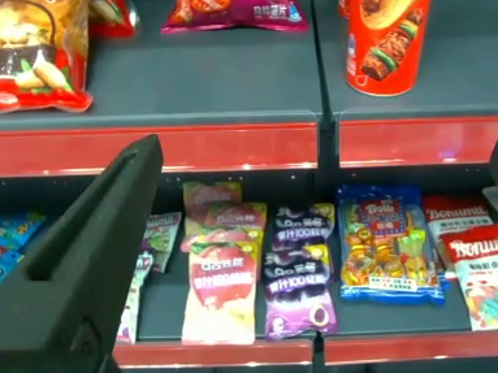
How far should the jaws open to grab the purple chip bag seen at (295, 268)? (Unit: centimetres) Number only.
9.7

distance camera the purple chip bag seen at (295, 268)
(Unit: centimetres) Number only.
71.1

